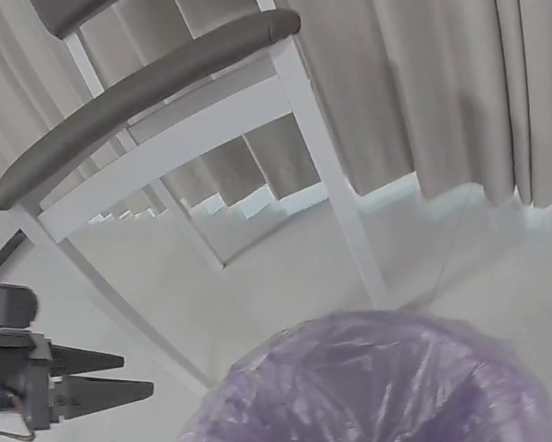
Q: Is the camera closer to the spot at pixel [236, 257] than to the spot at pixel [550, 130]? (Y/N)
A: N
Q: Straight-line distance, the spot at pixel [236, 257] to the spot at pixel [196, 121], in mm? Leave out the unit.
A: 576
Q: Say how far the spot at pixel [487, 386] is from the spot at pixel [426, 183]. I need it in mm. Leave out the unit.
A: 593
